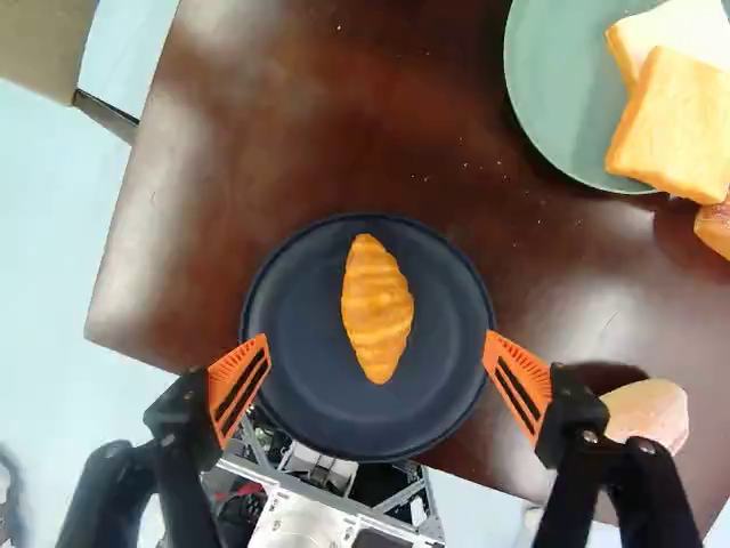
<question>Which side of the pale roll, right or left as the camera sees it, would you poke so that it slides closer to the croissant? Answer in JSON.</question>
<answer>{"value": "right"}</answer>
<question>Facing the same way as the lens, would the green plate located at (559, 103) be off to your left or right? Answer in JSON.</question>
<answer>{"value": "right"}</answer>
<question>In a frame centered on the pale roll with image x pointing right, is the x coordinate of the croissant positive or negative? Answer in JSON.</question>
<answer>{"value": "negative"}</answer>
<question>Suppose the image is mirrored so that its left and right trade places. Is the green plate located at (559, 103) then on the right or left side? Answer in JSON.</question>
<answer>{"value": "left"}</answer>
